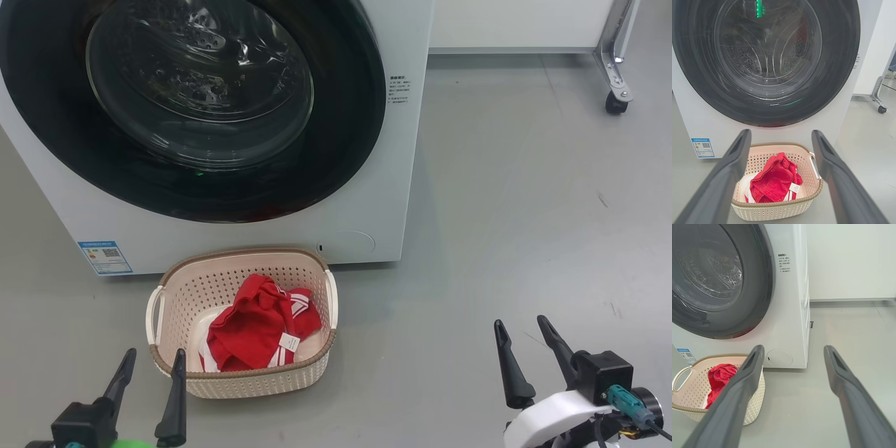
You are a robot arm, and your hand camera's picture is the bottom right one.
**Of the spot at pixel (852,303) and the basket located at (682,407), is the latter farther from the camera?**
No

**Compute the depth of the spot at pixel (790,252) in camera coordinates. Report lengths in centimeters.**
39.9 centimeters

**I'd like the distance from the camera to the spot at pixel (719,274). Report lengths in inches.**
19.4 inches

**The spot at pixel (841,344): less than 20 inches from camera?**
No

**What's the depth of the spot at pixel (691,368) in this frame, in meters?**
0.563 meters

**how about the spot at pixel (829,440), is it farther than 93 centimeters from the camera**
No

